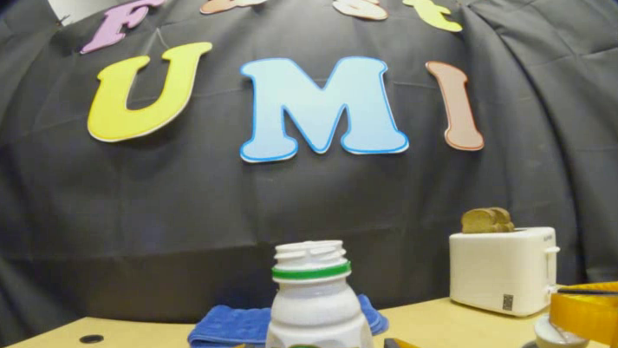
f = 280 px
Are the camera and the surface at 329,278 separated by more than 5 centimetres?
yes
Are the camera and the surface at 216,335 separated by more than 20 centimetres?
yes
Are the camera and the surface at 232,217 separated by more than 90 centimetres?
no
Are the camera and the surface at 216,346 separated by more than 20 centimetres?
yes
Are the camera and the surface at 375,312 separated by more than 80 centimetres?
no
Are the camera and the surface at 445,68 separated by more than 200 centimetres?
no
